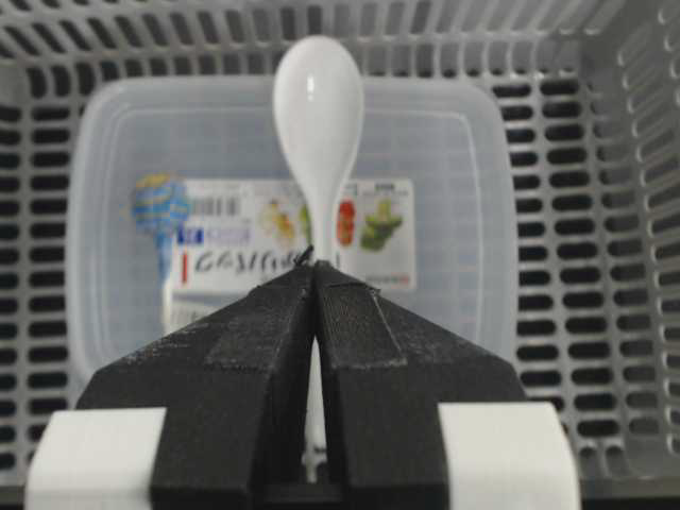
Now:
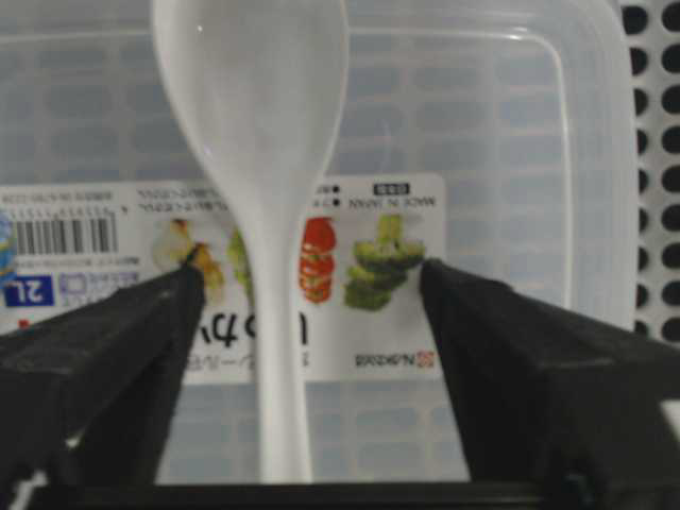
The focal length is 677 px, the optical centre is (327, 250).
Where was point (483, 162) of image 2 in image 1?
[441, 184]
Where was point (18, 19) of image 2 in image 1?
[205, 109]
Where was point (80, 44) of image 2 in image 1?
[235, 121]
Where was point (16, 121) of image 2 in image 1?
[198, 157]
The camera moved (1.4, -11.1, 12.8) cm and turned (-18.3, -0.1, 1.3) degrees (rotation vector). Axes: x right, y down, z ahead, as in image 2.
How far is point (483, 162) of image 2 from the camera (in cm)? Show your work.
Same point in image 1: (441, 184)
Lens distortion: small
Corrected for the turn = (441, 184) rotated by (18.3, 0.1, -1.3) degrees = (448, -53)
Disparity in y = -53 − 162 = -215 px
Pixels from centre = -53 − 250 = -303 px
Depth = (focal length × move down − pixels from centre × move ahead) ÷ disparity = (677 × (-11.1) − (-303) × 12.8) ÷ (-215) = (-7514.7 − (-3878.4)) ÷ (-215) = -3636.3 ÷ (-215) = 16.9 cm
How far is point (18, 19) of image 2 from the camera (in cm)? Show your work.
Same point in image 1: (205, 109)
Lens distortion: small
Corrected for the turn = (205, 109) rotated by (18.3, 0.1, -1.3) degrees = (184, -138)
Disparity in x = 184 − 18 = 166 px
Pixels from centre = 184 − 327 = -143 px
Depth = (focal length × move right − pixels from centre × move ahead) ÷ disparity = (677 × 1.4 − (-143) × 12.8) ÷ 166 = (947.8 − (-1830.4)) ÷ 166 = 2778.2 ÷ 166 = 16.7 cm
